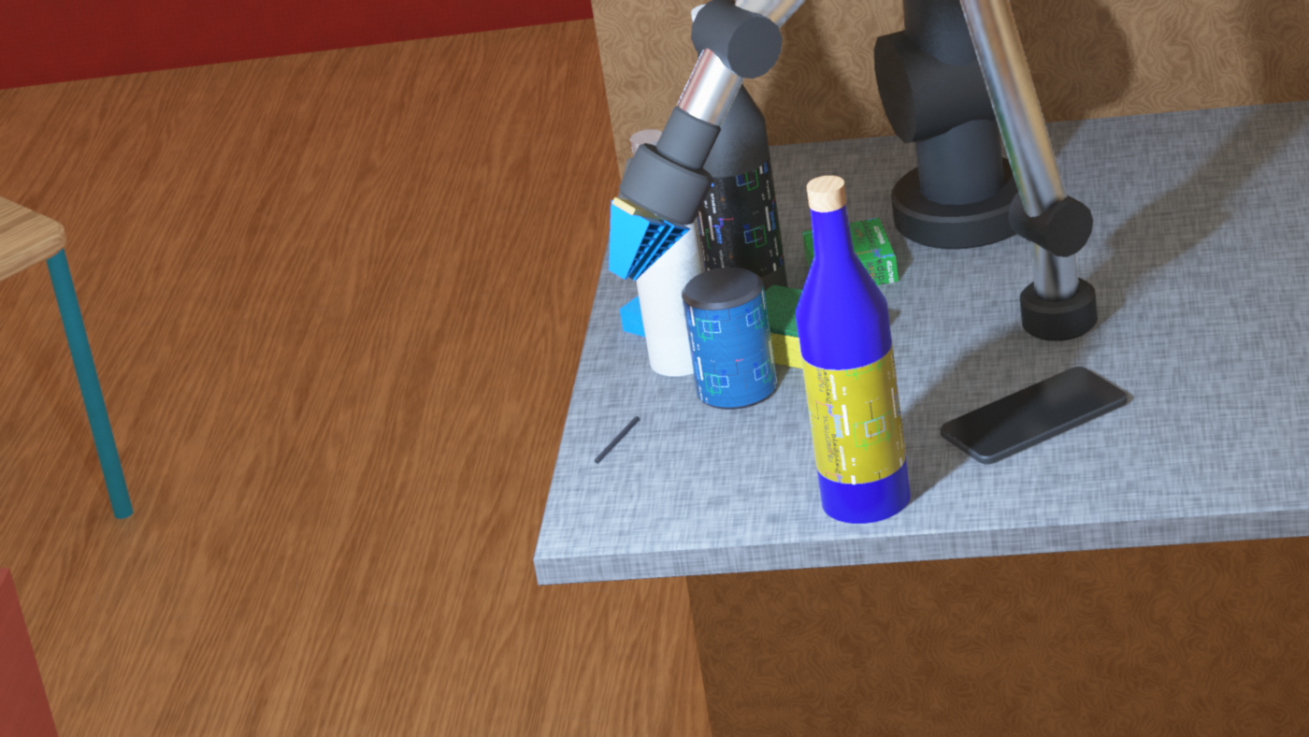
The actual length of the can at 729,338 is close to 0.13 meters.
Side to side, the width of the bottle at 849,372 is about 0.08 meters.
A gripper closing on the can at 729,338 needs an opening of about 0.07 meters.
Taking depth into account, the bottle at 849,372 and the phone at 1033,414 are 0.24 meters apart.
